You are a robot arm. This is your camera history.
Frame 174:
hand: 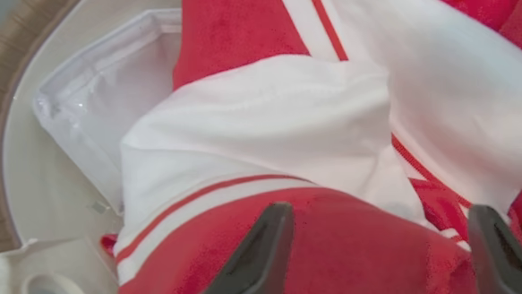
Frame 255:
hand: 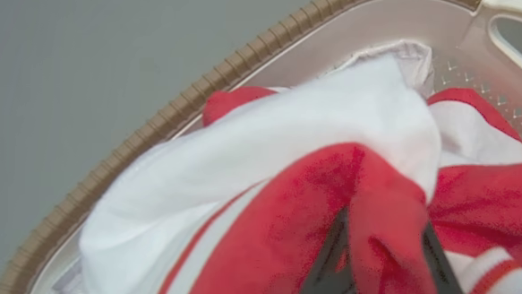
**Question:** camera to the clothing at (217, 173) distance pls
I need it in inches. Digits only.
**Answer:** 4.5

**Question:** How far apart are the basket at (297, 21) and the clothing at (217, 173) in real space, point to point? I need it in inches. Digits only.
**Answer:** 5.1

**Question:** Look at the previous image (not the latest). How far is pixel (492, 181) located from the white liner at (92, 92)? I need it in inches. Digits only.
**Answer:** 6.4

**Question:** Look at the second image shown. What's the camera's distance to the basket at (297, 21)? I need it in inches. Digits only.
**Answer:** 8.8

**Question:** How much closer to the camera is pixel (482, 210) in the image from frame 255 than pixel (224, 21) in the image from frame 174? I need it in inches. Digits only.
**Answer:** 3.6

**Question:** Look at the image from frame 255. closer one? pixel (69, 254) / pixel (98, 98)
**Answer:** pixel (69, 254)

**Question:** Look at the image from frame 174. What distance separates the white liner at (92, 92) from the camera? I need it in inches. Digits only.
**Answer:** 7.3

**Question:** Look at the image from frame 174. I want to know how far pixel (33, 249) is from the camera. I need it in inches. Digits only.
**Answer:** 6.2

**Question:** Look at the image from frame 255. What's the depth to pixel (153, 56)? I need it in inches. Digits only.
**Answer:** 16.4

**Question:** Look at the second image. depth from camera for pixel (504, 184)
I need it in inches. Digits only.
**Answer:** 3.4

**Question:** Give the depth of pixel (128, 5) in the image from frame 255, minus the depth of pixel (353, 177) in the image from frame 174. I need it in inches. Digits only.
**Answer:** 10.4

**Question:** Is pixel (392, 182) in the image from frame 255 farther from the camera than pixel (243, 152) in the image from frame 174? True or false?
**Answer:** False

